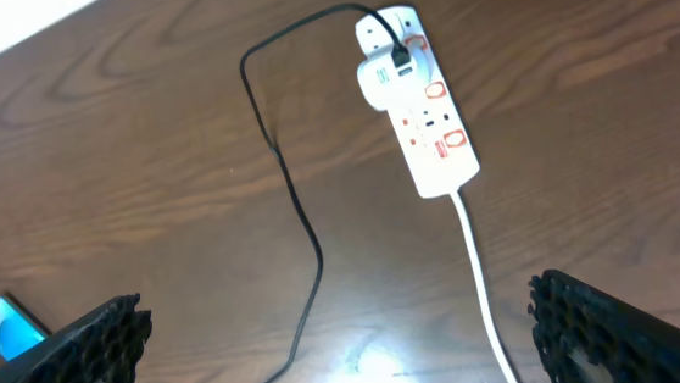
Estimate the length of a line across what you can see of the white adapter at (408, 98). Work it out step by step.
Actual size ≈ 19.8 cm
Endpoints: (375, 20), (449, 193)
Size in pixels = √((449 − 375)² + (193 − 20)²) = 188 px
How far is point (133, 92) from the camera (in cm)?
53.0
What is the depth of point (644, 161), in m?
0.373
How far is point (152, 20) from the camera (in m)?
0.531
